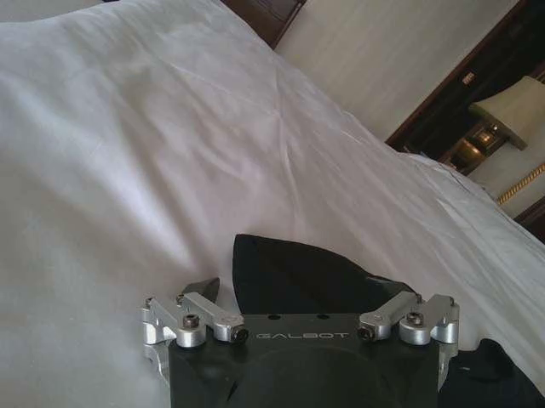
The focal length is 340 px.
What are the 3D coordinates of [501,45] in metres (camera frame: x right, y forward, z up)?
(2.002, 2.929, 1.442)

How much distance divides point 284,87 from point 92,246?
64.0 centimetres

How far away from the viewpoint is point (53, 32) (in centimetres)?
30.4

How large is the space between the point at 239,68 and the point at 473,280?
563 millimetres

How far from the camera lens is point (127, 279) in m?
0.172

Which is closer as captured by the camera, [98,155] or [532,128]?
[98,155]

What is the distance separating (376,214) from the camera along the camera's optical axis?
1.651 ft

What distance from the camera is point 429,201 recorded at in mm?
821

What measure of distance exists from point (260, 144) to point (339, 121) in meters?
0.523

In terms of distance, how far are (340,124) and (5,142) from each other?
74.3 centimetres

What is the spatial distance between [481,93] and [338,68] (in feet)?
4.436

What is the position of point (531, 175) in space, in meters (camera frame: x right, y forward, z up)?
(1.583, 2.048, 0.207)

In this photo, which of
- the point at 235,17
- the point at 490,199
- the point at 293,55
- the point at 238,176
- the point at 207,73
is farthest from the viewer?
the point at 293,55

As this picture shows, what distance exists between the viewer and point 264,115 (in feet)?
1.622

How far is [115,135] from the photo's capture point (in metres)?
0.238

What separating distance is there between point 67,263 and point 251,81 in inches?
20.03

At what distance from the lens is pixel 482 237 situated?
1.006 m

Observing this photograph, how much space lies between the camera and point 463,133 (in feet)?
10.225

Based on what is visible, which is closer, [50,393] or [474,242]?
[50,393]

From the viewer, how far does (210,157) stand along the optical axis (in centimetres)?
30.2

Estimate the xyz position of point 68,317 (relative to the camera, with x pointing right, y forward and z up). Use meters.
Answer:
(-0.086, 0.140, -0.046)

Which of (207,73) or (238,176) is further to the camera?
(207,73)

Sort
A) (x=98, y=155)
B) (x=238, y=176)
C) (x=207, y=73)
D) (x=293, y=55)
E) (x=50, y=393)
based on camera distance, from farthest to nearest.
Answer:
1. (x=293, y=55)
2. (x=207, y=73)
3. (x=238, y=176)
4. (x=98, y=155)
5. (x=50, y=393)
